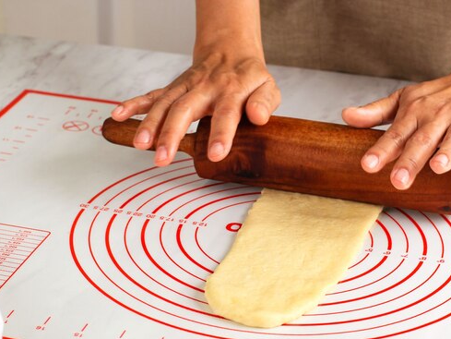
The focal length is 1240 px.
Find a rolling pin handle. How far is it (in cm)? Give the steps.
Location: (129, 133)
Endpoints: (101, 128), (195, 146)
Size in the image = sqrt((195 - 101)^2 + (146 - 128)^2) = 96 px
Real size: about 6.9 cm
Depth = focal length * real size / size in the image = 1240 * 6.9 / 96 = 89.1 cm
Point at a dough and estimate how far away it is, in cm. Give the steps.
Location: (288, 256)
Endpoints: (214, 311), (369, 204)
Size in the image = sqrt((369 - 214)^2 + (311 - 204)^2) = 188 px
Real size: about 12.2 cm
Depth = focal length * real size / size in the image = 1240 * 12.2 / 188 = 80.5 cm
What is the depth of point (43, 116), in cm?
98.9
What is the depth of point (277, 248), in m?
0.808
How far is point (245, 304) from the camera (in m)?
0.755
